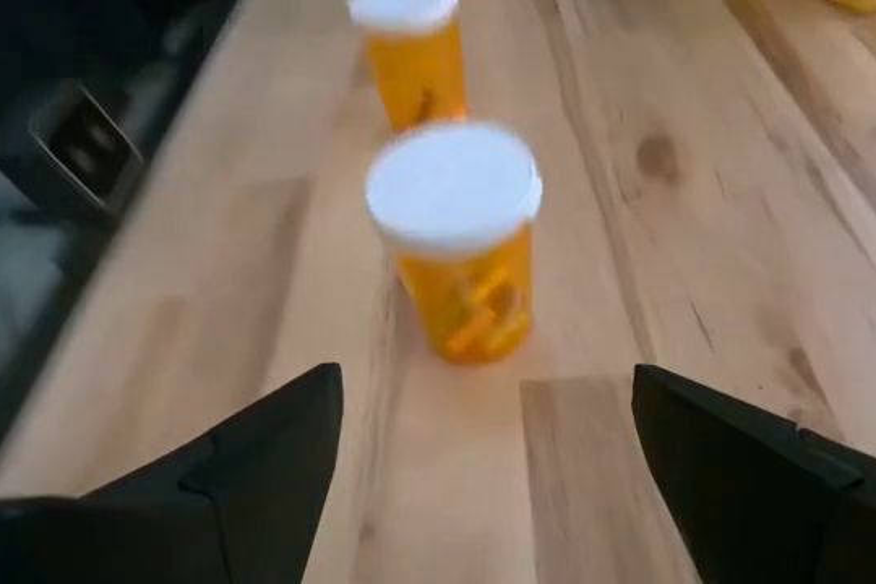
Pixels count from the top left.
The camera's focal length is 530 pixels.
Q: How wide does the hand have to open to take the white cap at (x=453, y=187) in centimeters? Round it. Format: JSON
A: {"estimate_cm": 5}
